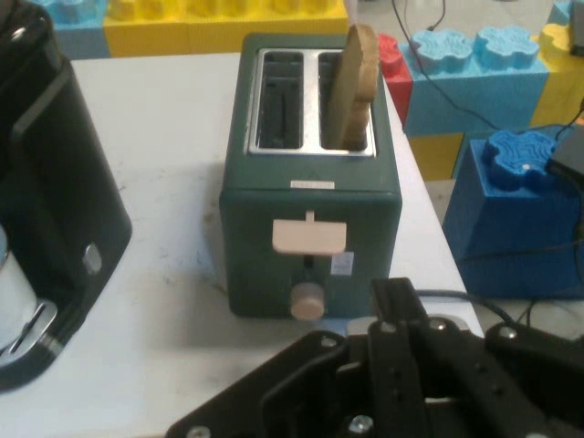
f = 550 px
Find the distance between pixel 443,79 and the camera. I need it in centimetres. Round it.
117 centimetres.
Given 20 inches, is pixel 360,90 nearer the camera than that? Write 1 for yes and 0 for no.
1
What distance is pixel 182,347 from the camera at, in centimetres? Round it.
46 centimetres.
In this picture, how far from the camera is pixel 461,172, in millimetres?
1073 millimetres.
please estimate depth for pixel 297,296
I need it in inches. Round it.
17 inches.
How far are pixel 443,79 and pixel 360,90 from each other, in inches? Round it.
33 inches.
